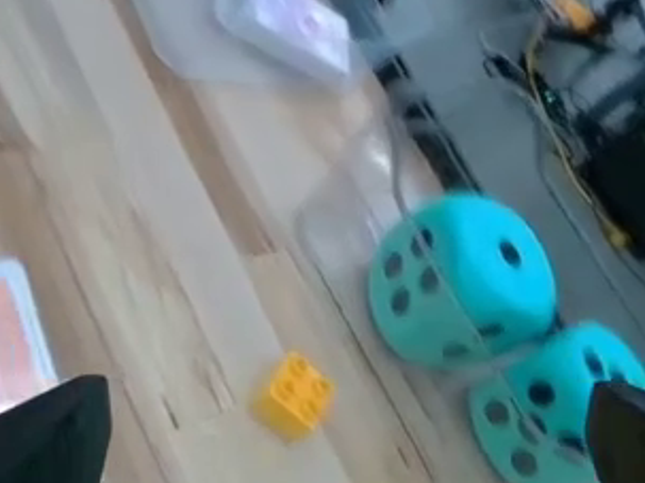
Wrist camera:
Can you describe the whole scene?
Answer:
A wooden surface with visible planks runs diagonally across the view, with a yellow toy brick near the bottom middle and two teal dice at the right. Clear plastic items lie toward the top and middle, and a grey area with tangled cables fills the upper right. Dark gripper tips show at the two lower corners.
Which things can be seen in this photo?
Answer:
A yellow toy brick, two large teal dice with dark spots, clear plastic items, cables, a pinkish item with a pale edge, and dark gripper tips.
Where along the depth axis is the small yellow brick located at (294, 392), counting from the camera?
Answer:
About 13.5 inches
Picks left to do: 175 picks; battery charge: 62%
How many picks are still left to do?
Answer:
175 picks
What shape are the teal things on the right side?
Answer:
Cubes with rounded corners
